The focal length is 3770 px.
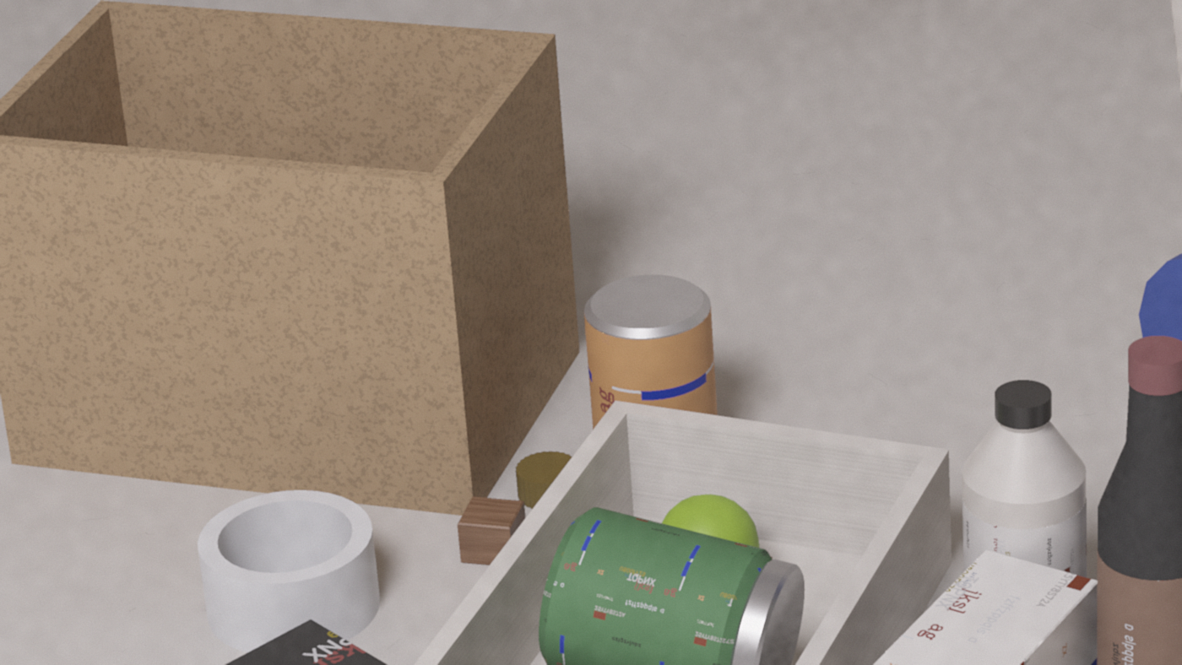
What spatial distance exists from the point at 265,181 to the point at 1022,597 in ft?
1.641

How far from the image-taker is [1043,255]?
8.020 ft

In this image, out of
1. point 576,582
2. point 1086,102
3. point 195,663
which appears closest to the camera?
point 576,582

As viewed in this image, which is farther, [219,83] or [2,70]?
[2,70]

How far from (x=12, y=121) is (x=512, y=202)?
0.301 metres

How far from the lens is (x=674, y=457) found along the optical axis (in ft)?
7.070

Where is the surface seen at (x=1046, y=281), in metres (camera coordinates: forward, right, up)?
(2.413, 0.292, 0.033)

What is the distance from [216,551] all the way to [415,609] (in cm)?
11.8

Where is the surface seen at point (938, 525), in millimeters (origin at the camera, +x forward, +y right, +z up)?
(2094, 193, -107)

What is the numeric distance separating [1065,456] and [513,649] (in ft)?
1.033

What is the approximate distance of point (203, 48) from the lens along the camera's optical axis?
2.336 m

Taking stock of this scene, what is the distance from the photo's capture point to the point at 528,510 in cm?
221.0

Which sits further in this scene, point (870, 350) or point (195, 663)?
point (870, 350)

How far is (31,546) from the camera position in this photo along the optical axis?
2.211 metres

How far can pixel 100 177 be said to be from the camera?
217.2 centimetres

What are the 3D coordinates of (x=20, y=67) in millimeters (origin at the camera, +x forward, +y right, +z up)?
(2808, -425, 198)

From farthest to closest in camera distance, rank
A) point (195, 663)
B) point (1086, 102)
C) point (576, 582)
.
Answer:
1. point (1086, 102)
2. point (195, 663)
3. point (576, 582)

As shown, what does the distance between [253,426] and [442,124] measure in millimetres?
229

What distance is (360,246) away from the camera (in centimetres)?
213.9

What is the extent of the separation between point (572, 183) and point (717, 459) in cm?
47.7

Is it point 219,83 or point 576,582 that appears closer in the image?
point 576,582

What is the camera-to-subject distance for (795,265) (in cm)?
245.4

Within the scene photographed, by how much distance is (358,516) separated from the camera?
83.66 inches
